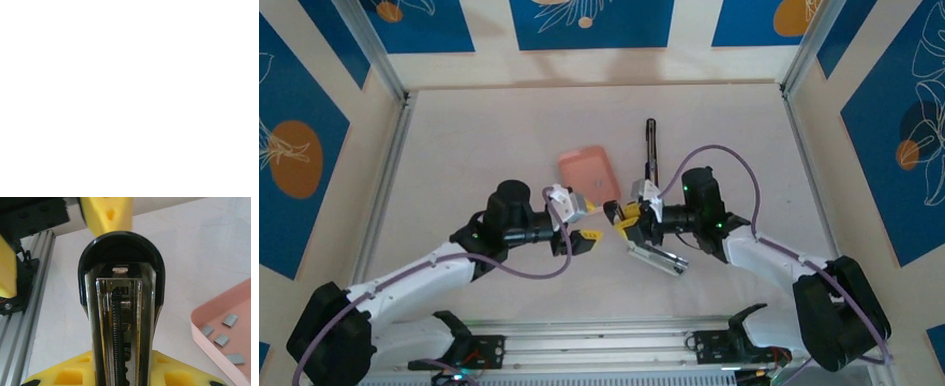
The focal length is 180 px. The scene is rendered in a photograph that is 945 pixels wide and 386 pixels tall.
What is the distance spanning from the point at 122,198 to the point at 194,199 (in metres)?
0.735

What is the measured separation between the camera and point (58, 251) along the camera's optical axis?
0.539 m

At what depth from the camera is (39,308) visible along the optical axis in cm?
36.3

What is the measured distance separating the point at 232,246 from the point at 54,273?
16.67 inches

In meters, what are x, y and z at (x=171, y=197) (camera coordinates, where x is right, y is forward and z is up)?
(0.173, 0.683, 0.352)

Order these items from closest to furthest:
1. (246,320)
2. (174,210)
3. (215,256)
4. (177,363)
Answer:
(177,363) < (246,320) < (215,256) < (174,210)

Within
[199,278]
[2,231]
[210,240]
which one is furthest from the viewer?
[210,240]

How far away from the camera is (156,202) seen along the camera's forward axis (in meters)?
0.683

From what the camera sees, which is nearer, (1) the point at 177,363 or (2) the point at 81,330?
(1) the point at 177,363

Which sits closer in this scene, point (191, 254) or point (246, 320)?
point (246, 320)

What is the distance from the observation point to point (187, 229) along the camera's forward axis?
49.4 centimetres

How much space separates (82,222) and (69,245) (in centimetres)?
16.0

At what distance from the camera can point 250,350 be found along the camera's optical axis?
9.09 inches

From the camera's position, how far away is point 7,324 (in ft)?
1.133

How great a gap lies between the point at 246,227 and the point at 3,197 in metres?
0.512

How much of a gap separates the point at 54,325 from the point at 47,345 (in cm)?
4.0

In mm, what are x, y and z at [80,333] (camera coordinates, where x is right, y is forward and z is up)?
(-77, 299, -71)

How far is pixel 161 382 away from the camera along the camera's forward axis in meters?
0.061

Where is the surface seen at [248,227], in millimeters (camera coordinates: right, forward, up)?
(303, 446, 156)

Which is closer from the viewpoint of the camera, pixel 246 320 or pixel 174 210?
pixel 246 320

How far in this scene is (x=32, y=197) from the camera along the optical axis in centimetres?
12.9

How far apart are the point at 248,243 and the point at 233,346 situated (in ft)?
0.896

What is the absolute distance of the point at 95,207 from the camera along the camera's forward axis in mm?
95
